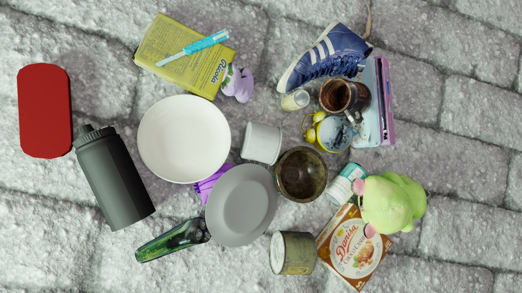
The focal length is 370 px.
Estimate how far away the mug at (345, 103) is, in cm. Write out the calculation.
Edges: (323, 85), (366, 110)
Real size across the line of sight: about 11.0 cm
Size in the image = sqrt((366 - 323)^2 + (110 - 85)^2) = 50 px
Distance from the camera = focal length * real size / size in the image = 370 * 11.0 / 50 = 81.4 cm
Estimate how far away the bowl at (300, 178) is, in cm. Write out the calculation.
Edges: (301, 145), (301, 203)
Real size across the line of sight: about 12.6 cm
Size in the image = 203 - 145 = 58 px
Distance from the camera = focal length * real size / size in the image = 370 * 12.6 / 58 = 80.4 cm
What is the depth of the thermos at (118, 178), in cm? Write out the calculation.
Edges: (87, 124), (134, 223)
Real size across the line of sight: about 20.3 cm
Size in the image = sqrt((134 - 87)^2 + (223 - 124)^2) = 110 px
Distance from the camera = focal length * real size / size in the image = 370 * 20.3 / 110 = 68.3 cm
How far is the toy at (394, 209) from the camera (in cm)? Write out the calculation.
Edges: (358, 204), (427, 204)
Real size across the line of sight: about 15.4 cm
Size in the image = 427 - 358 = 69 px
Distance from the camera = focal length * real size / size in the image = 370 * 15.4 / 69 = 82.6 cm
